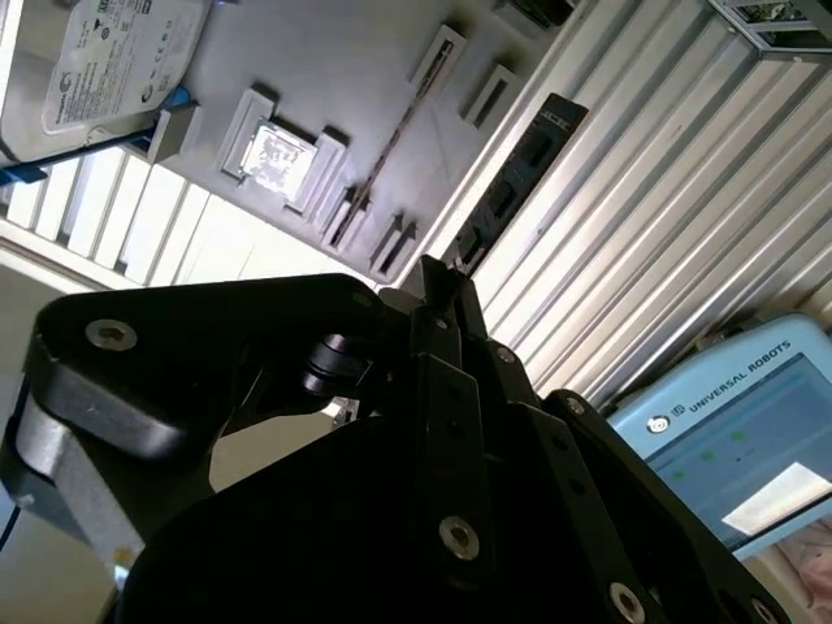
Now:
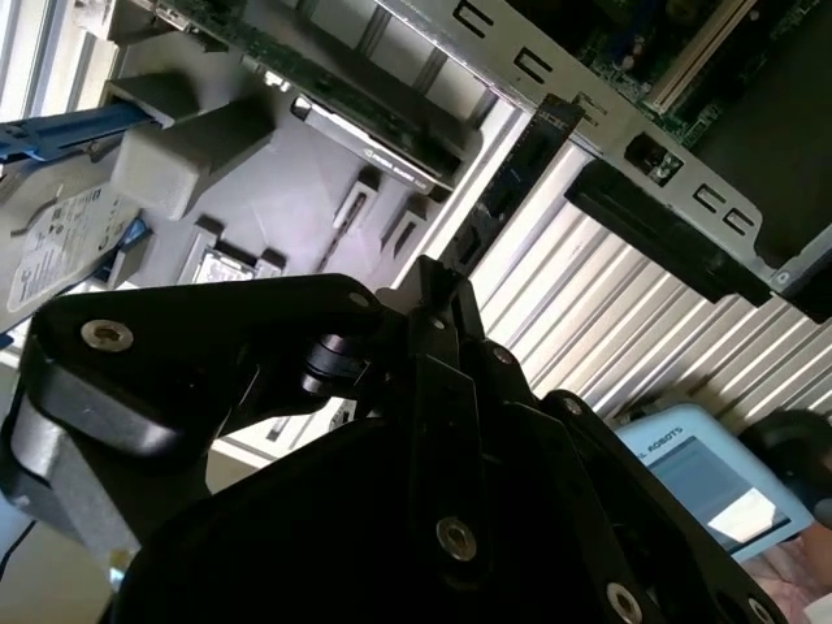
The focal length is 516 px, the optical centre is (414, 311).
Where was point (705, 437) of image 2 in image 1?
[814, 355]
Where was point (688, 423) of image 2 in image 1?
[796, 337]
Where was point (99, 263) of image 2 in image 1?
[141, 121]
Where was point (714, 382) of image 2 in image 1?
[820, 294]
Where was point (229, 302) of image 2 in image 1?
on the gripper
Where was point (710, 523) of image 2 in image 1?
[805, 462]
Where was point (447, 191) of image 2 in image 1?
[567, 10]
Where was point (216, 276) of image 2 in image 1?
[270, 153]
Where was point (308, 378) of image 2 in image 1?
on the gripper
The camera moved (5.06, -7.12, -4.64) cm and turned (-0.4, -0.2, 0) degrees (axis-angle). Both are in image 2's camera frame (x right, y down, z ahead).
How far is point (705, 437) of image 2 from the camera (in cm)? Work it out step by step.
Match in image 1: (814, 355)
Lens distortion: small
Corrected for the turn = (814, 355) rotated by (0.4, 0.2, 0) degrees = (817, 351)
Parallax in x = 817 - 705 = 112 px
Pixels from centre = 817 - 414 = 403 px
Depth = (focal length * move right - pixels from centre * move ahead) / parallax = (516 * 5.06 - 403 * (-4.64)) / 112 = (2610.96 - (-1869.92)) / 112 = 4480.88 / 112 = 40.0 cm
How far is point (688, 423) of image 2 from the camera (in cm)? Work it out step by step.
Match in image 1: (796, 337)
Lens distortion: small
Corrected for the turn = (796, 337) rotated by (0.4, 0.2, 0) degrees = (799, 333)
Parallax in x = 799 - 688 = 111 px
Pixels from centre = 799 - 414 = 385 px
Depth = (focal length * move right - pixels from centre * move ahead) / parallax = (516 * 5.06 - 385 * (-4.64)) / 111 = (2610.96 - (-1786.4)) / 111 = 4397.36 / 111 = 39.6 cm
